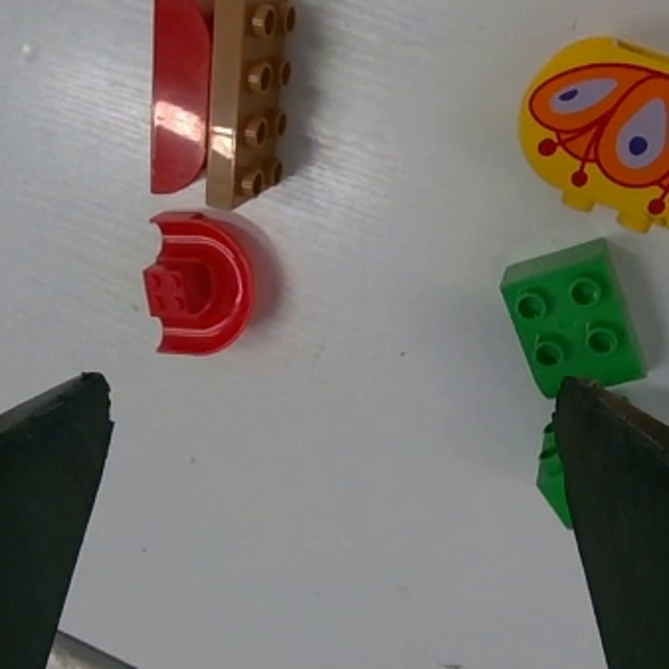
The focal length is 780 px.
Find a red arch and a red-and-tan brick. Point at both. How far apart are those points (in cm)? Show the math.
Red arch: pixel (198, 282), depth ≈ 27.3 cm
Red-and-tan brick: pixel (224, 94), depth ≈ 22.5 cm
Difference across the image ≈ 5.6 cm
Depth difference = 27.3 - 22.5 = 4.8 cm
Straight-line distance = √(difference across the image² + depth difference²) = √(5.6² + 4.8²) = 7.4 cm
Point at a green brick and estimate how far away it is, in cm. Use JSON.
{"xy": [576, 315], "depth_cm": 23.1}
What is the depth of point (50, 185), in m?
0.292
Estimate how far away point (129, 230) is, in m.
0.289
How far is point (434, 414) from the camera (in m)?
0.279
